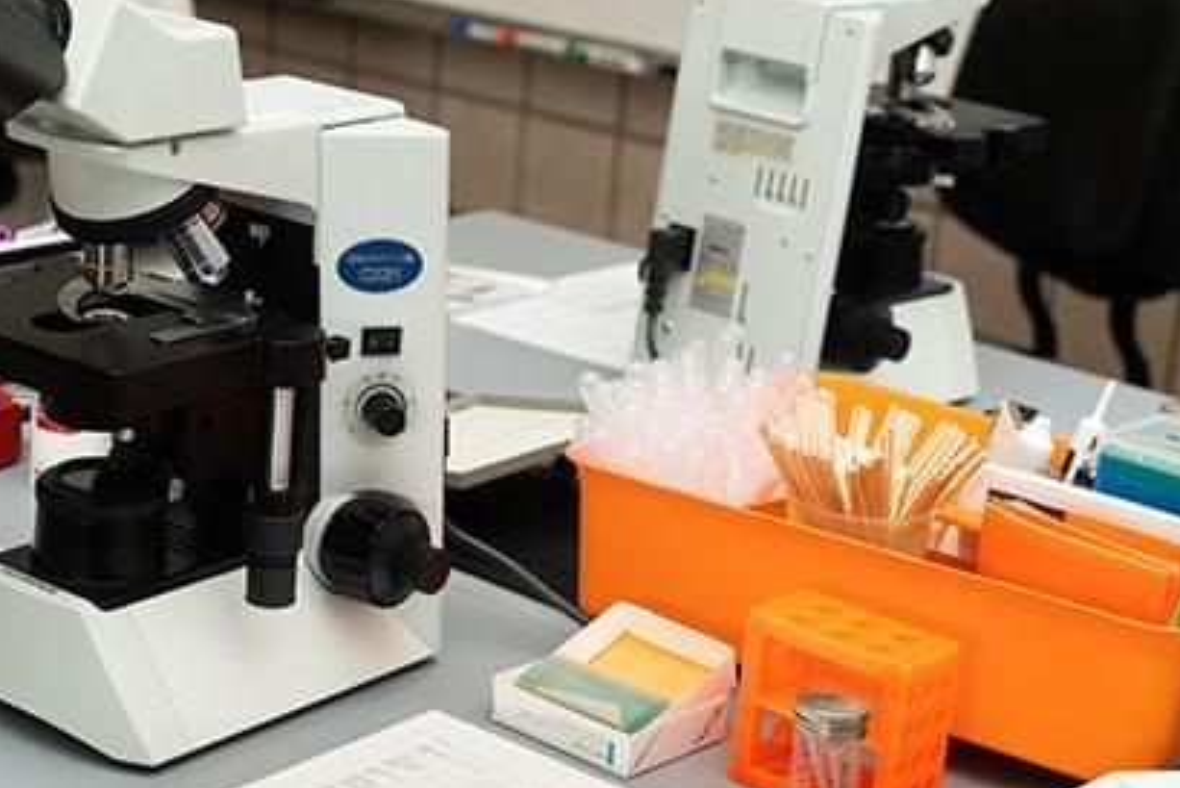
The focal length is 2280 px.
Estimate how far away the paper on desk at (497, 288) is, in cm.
244.9
